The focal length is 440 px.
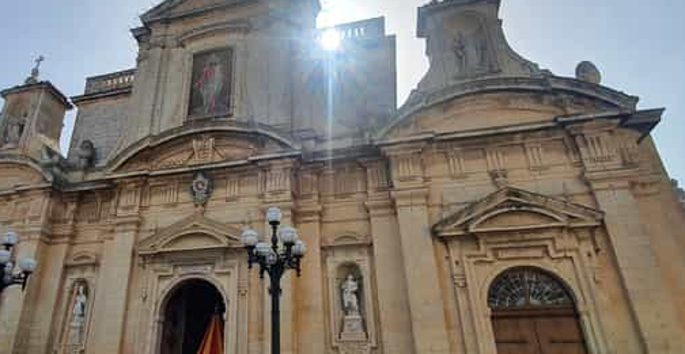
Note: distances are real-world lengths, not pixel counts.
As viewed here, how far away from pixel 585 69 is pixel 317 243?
875 centimetres

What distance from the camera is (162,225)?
12.4 meters

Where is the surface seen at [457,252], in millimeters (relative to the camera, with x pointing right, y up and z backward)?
(2642, -1801, -10951)

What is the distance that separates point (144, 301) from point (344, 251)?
563 centimetres

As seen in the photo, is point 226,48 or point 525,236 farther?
point 226,48

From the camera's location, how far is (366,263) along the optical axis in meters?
11.4

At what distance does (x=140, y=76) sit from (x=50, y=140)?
4.36 m

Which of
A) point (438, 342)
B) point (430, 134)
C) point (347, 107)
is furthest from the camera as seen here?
point (347, 107)

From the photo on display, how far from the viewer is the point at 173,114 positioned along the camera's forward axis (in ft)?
48.0

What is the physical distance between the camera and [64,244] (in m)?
12.6

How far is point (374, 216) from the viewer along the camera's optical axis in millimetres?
11693

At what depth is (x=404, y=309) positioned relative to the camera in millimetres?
10577

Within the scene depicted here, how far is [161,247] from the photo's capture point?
11.9 metres

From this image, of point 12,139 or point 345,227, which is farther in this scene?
point 12,139

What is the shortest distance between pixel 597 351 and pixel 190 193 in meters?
10.5

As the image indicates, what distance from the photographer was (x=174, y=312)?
40.4 feet

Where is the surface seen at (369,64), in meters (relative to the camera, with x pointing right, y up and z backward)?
(0.81, 3.76, -15.14)

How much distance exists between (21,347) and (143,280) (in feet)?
12.5

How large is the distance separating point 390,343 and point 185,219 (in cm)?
643

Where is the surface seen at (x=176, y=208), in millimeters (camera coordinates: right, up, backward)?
(-4948, -922, -12612)

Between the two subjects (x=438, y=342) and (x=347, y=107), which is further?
(x=347, y=107)

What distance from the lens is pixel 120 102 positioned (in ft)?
54.8

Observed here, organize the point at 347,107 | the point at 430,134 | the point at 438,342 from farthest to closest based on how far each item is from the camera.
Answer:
1. the point at 347,107
2. the point at 430,134
3. the point at 438,342
